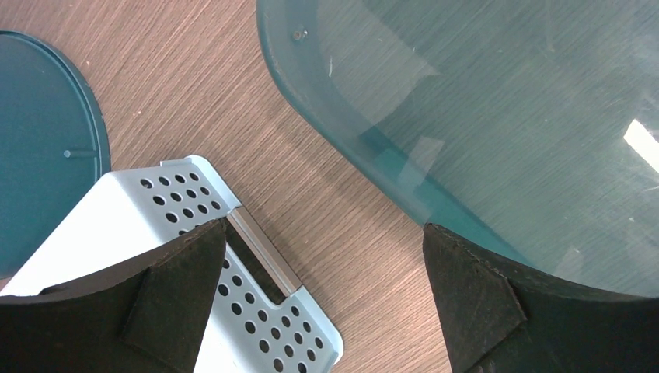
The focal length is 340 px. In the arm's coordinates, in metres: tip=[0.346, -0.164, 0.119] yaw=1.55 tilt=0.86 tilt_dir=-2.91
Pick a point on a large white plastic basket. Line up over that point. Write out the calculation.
Large white plastic basket: pixel (144, 205)
Where the gripper would land: (364, 206)
Error right in the picture ≈ -0.125 m
Error up in the picture ≈ 0.004 m
Picture right, in the arm's axes = (cos(yaw), sin(yaw)) = (cos(1.55), sin(1.55)) = (0.021, 1.000)
Picture up, in the arm's axes = (-sin(yaw), cos(yaw)) = (-1.000, 0.021)
Move = error right × picture right + error up × picture up = -0.125 × (0.021, 1.000) + 0.004 × (-1.000, 0.021) = (-0.007, -0.125) m
New position = tip + move = (0.346, -0.164) + (-0.007, -0.125) = (0.339, -0.289) m
Distance to move = √((-0.007)² + (-0.125)²) = 0.125 m
Already lined up (within 0.02 m)? 0.125 ≥ 0.02, so no
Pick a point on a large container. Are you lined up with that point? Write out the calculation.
Large container: pixel (483, 101)
Where the gripper would land: (364, 206)
Error right in the picture ≈ 0.079 m
Error up in the picture ≈ 0.073 m
Picture right, in the arm's axes = (cos(yaw), sin(yaw)) = (cos(1.55), sin(1.55)) = (0.021, 1.000)
Picture up, in the arm's axes = (-sin(yaw), cos(yaw)) = (-1.000, 0.021)
Move = error right × picture right + error up × picture up = 0.079 × (0.021, 1.000) + 0.073 × (-1.000, 0.021) = (-0.071, 0.081) m
New position = tip + move = (0.346, -0.164) + (-0.071, 0.081) = (0.275, -0.083) m
Distance to move = √((-0.071)² + 0.081²) = 0.108 m
Lined up (within 0.02 m)? 0.108 ≥ 0.02, so no
